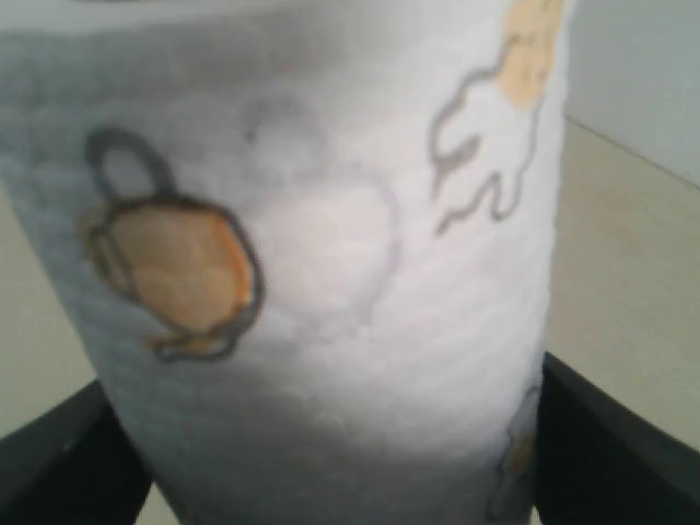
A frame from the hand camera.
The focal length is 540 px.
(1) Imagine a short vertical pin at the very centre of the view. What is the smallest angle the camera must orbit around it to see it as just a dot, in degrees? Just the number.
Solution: 46
